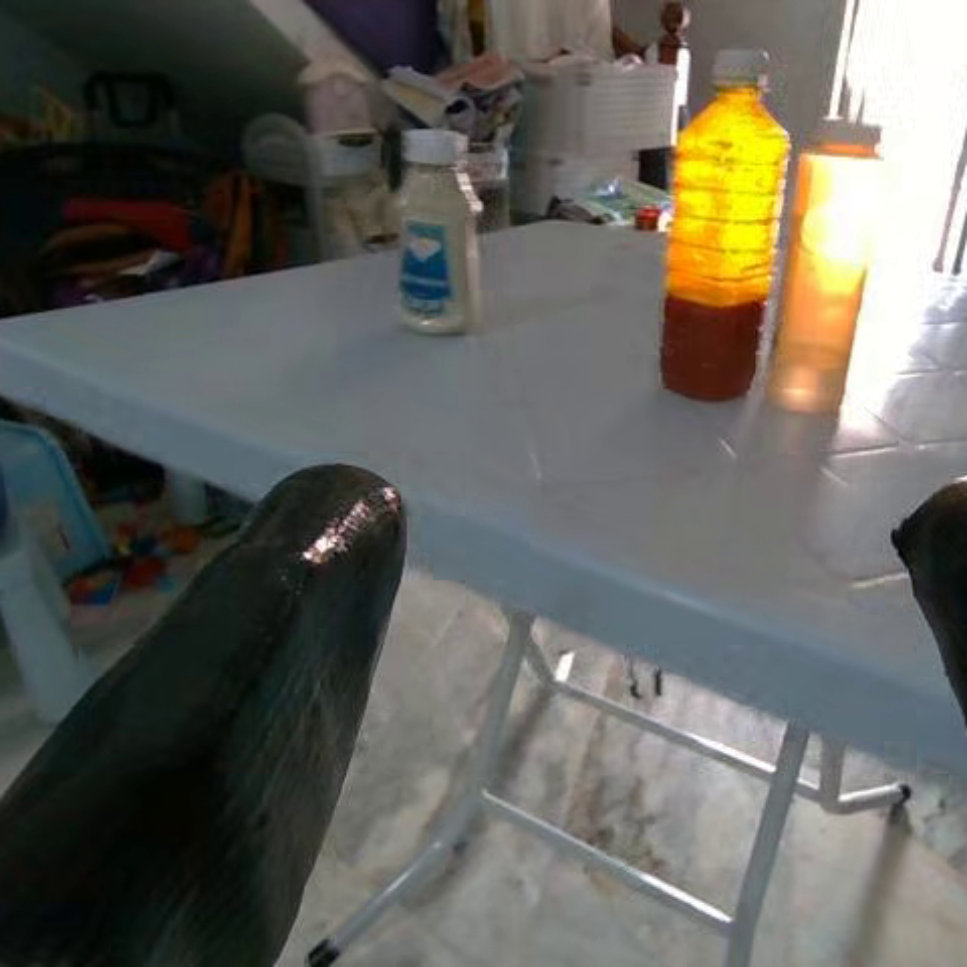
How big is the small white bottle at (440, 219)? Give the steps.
Physical size ≈ 13.7 cm
Endpoints: (440, 129), (440, 333)
Size in pixels = 333 - 129 = 204 px
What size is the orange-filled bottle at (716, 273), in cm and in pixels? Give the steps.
Physical size ≈ 19.7 cm
Endpoints: (700, 396), (745, 51)
Size in pixels = √((745 - 700)² + (396 - 51)²) = 348 px
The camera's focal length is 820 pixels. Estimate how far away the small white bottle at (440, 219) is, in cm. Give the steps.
Depth = focal length × physical size / size in pixels = 820 × 13.7 / 204 = 55.1 cm
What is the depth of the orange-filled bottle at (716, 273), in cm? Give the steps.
Depth = focal length × physical size / size in pixels = 820 × 19.7 / 348 = 46.4 cm
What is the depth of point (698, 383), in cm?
50.4
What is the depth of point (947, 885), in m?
1.06
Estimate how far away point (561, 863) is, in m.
1.06
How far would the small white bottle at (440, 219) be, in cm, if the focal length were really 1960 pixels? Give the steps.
Depth = focal length × physical size / size in pixels = 1960 × 13.7 / 204 = 131.6 cm
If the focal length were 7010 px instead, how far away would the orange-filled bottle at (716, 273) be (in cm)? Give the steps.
Depth = focal length × physical size / size in pixels = 7010 × 19.7 / 348 = 396.8 cm
